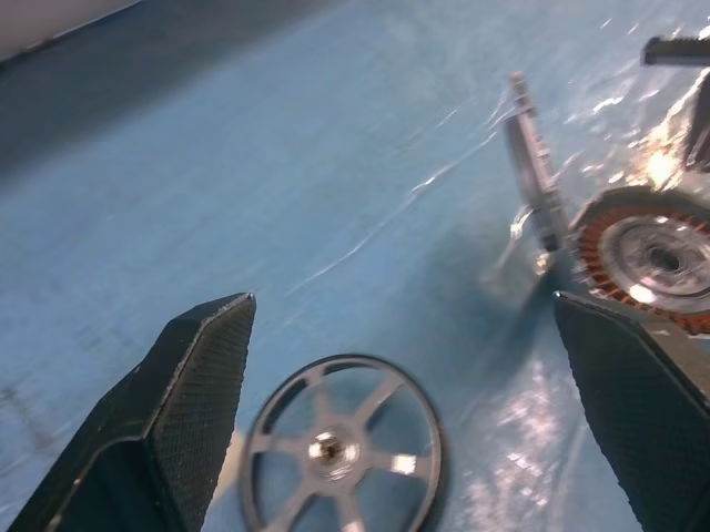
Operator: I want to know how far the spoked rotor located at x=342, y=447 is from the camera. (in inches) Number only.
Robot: 7.2
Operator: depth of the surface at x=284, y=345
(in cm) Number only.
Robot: 21.8
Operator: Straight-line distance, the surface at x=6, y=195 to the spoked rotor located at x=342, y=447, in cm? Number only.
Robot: 30.5
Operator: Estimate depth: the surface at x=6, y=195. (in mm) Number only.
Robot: 309
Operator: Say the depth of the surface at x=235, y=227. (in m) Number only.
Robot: 0.273
